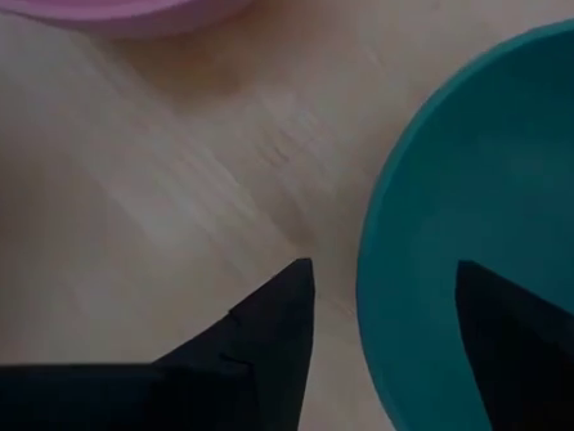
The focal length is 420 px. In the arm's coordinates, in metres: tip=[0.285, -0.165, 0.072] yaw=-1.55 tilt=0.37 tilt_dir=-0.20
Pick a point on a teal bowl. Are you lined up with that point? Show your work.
Teal bowl: pixel (569, 214)
Where the gripper would land: (381, 273)
Offset right in the picture ~ 0.086 m
Offset up in the picture ~ 0.014 m
Picture right, in the arm's axes = (cos(yaw), sin(yaw)) = (cos(-1.55), sin(-1.55)) = (0.021, -1.000)
Picture up, in the arm's axes = (-sin(yaw), cos(yaw)) = (1.000, 0.021)
Move = offset right * picture right + offset up * picture up = 0.086 * (0.021, -1.000) + 0.014 * (1.000, 0.021) = (0.016, -0.086) m
Target = tip + move = (0.285, -0.165) + (0.016, -0.086) = (0.301, -0.251) m
Length of the move = sqrt(0.016**2 + (-0.086)**2) = 0.087 m
Lined up (within 0.02 m)? 0.087 >= 0.02, so no
